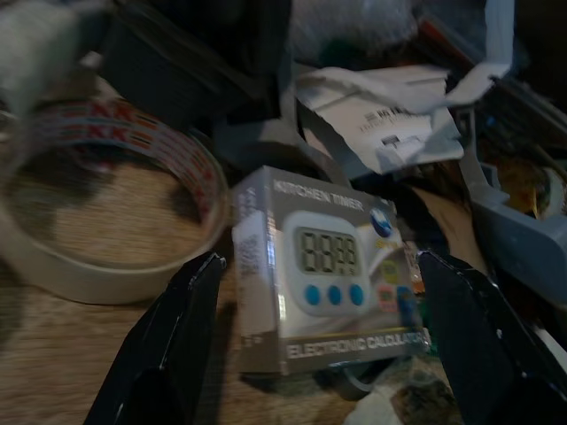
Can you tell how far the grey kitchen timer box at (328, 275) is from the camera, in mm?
About 137mm.

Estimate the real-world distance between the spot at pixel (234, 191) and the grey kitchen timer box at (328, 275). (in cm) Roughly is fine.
About 5cm.

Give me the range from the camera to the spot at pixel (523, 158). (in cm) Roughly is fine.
About 31cm.

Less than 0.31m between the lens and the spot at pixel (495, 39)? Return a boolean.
True

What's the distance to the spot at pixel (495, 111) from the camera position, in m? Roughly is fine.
About 0.28m.

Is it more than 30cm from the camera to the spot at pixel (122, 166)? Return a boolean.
False

